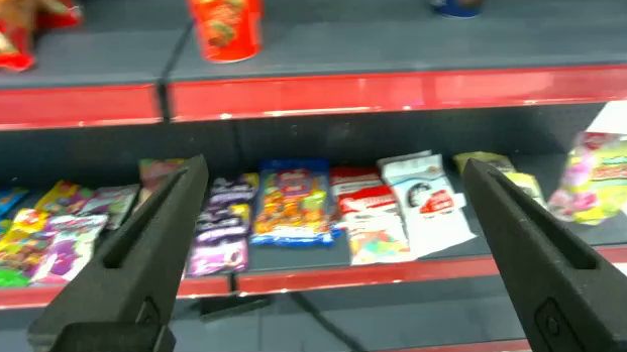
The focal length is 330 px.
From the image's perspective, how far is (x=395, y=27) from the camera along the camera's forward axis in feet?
1.438

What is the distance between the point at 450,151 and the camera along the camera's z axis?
84.7 centimetres

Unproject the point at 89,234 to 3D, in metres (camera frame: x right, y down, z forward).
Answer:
(-0.439, 0.115, 0.640)

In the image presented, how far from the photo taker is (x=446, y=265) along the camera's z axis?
26.10 inches

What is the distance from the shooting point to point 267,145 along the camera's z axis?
2.559 ft

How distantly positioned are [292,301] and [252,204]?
41.1 cm

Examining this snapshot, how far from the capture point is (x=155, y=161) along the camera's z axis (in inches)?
30.79

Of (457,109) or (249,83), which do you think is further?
(457,109)

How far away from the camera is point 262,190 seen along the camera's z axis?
733 millimetres

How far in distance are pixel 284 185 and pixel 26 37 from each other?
18.84 inches

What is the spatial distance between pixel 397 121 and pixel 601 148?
391 mm

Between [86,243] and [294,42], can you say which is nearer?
[294,42]

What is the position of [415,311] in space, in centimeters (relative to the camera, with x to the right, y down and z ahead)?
(30.3, 40.4, 97.9)

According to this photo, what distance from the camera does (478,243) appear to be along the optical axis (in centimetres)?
67.9

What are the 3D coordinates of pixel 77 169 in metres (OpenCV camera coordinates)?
(-0.567, -0.015, 0.787)

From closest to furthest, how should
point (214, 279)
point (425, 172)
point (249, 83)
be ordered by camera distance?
1. point (249, 83)
2. point (214, 279)
3. point (425, 172)

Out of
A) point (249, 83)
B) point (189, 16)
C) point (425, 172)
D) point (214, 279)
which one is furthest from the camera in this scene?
point (425, 172)

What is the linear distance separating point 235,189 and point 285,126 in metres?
0.180

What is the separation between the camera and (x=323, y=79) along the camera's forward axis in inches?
13.71

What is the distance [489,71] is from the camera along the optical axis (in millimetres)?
359

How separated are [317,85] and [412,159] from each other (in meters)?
0.469

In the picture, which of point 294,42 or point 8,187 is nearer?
point 294,42
